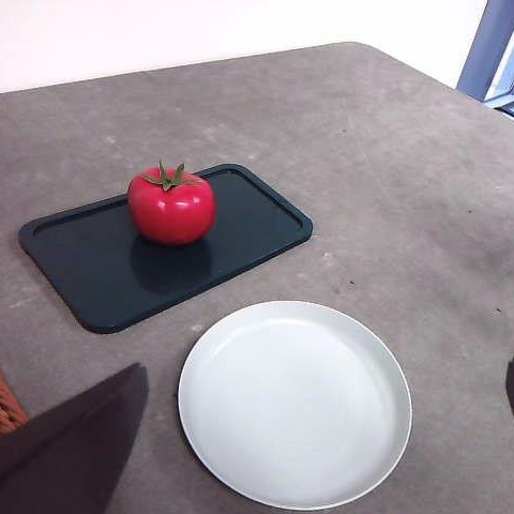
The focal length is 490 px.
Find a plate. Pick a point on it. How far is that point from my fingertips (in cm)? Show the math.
Where the fingertips would meet: pixel (333, 374), depth ≈ 12.3 cm
Plate: pixel (296, 404), depth ≈ 39.8 cm
Forward = object depth - fingertip depth = 39.8 - 12.3 = 27.5 cm
Right of the fingertips ≈ -2.8 cm
Down from the fingertips ≈ 9.0 cm
Straight-line distance = sqrt(forward^2 + right^2 + down^2) = sqrt(27.5^2 + (-2.8)^2 + 9.0^2) = 29.1 cm
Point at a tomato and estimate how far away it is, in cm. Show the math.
Location: (172, 208)
Edges: (129, 203), (214, 203)
Size in pixels = 214 - 129 = 85 px
Real size ≈ 8.0 cm
Distance = focal length * real size / size in pixels = 490 * 8.0 / 85 = 46.1 cm
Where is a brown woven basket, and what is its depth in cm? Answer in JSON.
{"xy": [1, 414], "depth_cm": 28.3}
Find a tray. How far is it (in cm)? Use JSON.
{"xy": [105, 270], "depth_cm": 46.2}
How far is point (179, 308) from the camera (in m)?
0.45
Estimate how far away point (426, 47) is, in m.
1.43
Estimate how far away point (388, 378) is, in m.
0.42
